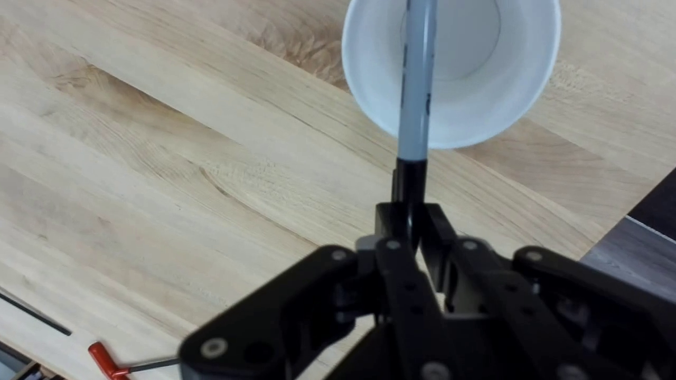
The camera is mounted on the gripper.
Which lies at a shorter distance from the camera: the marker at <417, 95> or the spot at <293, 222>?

The closer one is the marker at <417, 95>.

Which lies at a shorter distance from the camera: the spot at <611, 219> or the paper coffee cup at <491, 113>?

The closer one is the paper coffee cup at <491, 113>.

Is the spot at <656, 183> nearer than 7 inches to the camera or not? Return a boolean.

false

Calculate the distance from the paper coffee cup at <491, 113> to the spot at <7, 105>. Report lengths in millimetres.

467 millimetres

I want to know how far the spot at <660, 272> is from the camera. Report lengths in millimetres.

Close to 1176 millimetres.

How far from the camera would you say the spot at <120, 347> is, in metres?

The spot at <120, 347> sits about 0.537 metres away.

